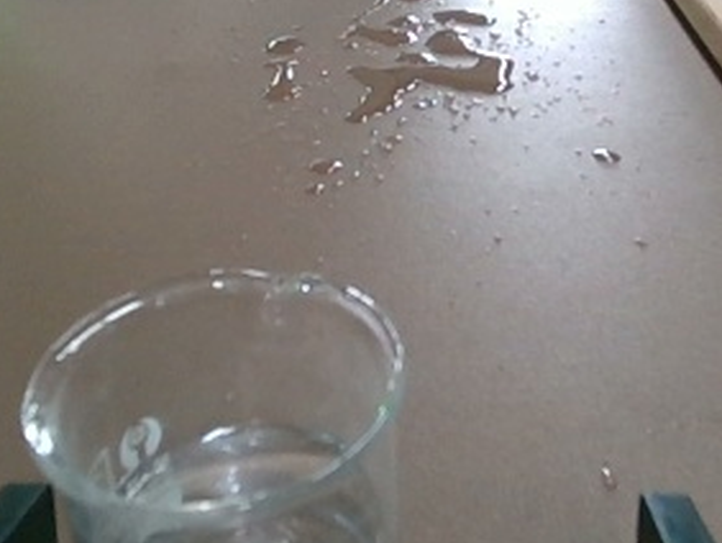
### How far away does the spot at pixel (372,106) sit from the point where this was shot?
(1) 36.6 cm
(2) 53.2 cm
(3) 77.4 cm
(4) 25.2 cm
1

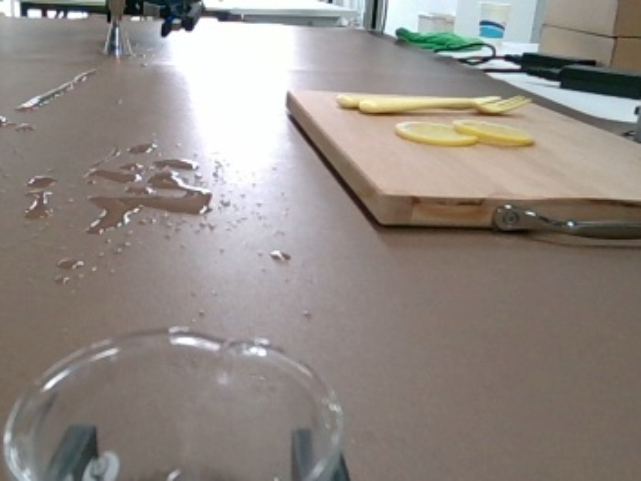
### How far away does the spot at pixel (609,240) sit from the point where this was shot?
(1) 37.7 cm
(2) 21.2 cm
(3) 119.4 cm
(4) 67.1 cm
1

